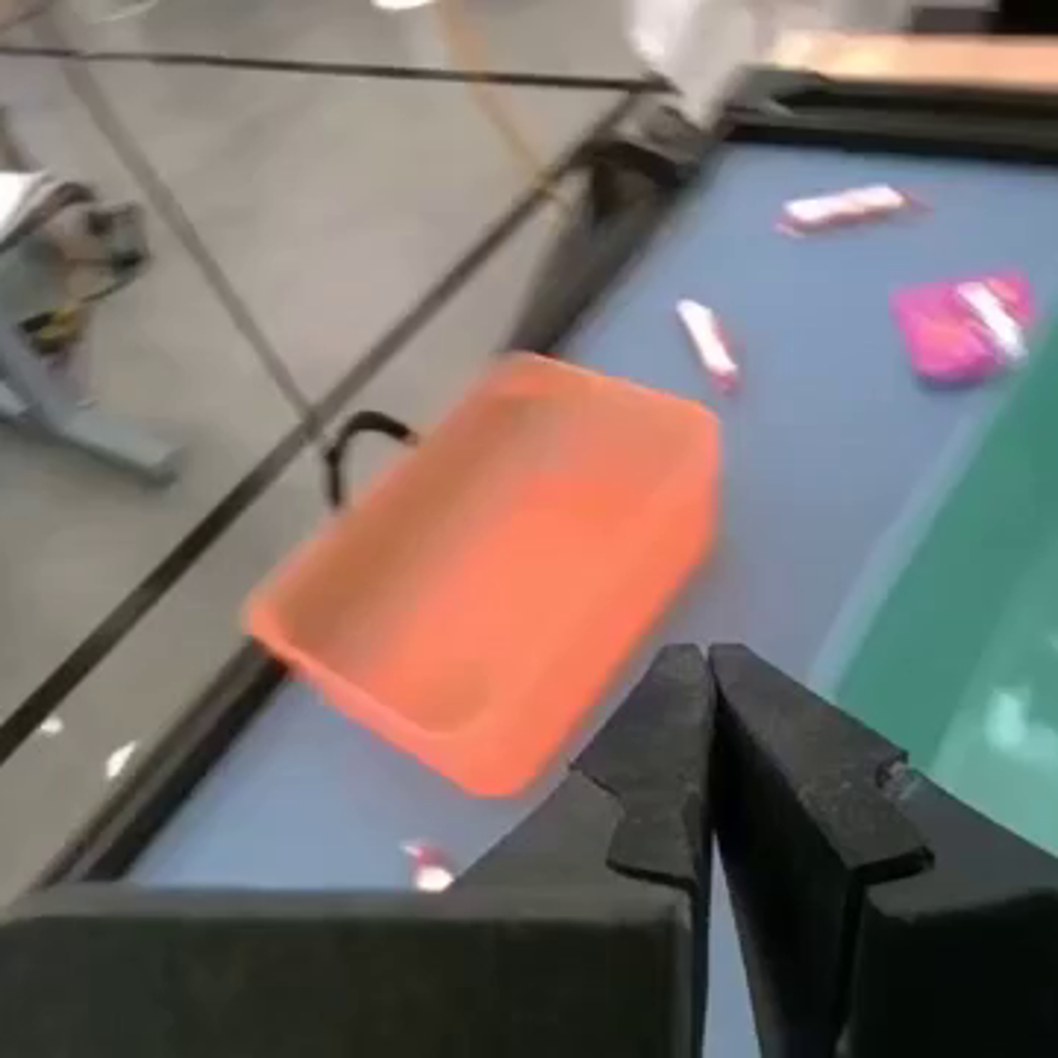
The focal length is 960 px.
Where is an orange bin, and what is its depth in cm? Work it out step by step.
Position in the image: (465, 603)
Opposite edges: (363, 722), (648, 389)
Size in the image = √((648 − 363)² + (722 − 389)²) = 438 px
True size ≈ 18.9 cm
Depth = focal length × true size / size in the image = 960 × 18.9 / 438 = 41.4 cm
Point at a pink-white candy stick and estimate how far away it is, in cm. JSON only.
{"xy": [700, 321], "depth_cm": 54.9}
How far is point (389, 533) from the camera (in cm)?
43.2
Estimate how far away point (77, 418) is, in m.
2.028
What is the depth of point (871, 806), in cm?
6.8
